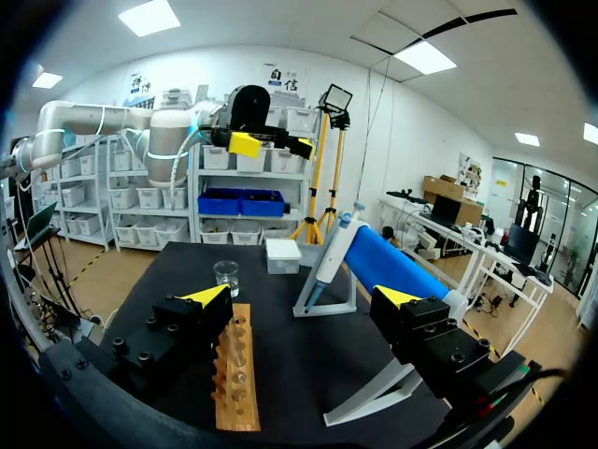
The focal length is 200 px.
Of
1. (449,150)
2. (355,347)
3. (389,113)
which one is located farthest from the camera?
(449,150)

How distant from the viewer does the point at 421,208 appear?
1926 millimetres

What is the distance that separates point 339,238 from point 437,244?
310.0 centimetres

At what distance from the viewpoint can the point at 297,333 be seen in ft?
1.274

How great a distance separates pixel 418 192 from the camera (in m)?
2.932

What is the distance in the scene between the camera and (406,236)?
2.602 meters

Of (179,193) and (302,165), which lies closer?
(179,193)

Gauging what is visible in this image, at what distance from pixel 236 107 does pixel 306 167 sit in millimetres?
2044

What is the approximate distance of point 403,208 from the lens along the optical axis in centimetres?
203.6

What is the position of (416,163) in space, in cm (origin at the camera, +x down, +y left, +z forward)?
(-90.9, -185.3, 276.3)

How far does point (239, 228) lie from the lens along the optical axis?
214.7 centimetres

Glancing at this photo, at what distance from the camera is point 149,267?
50.2 cm

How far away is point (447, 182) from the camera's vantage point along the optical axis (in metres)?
2.600

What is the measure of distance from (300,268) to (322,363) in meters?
0.370

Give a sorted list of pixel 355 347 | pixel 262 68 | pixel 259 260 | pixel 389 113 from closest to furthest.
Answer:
pixel 355 347
pixel 259 260
pixel 262 68
pixel 389 113

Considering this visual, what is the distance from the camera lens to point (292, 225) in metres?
2.469

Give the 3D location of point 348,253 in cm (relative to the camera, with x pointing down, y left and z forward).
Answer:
(5.7, -7.6, 31.8)

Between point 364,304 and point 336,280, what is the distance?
0.137m

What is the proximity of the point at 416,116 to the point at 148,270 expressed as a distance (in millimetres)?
3615

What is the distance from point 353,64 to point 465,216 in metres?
2.824

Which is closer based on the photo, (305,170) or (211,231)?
(211,231)

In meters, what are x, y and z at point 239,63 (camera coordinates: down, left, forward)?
(-1.918, 0.783, 1.779)

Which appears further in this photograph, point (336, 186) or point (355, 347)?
point (336, 186)
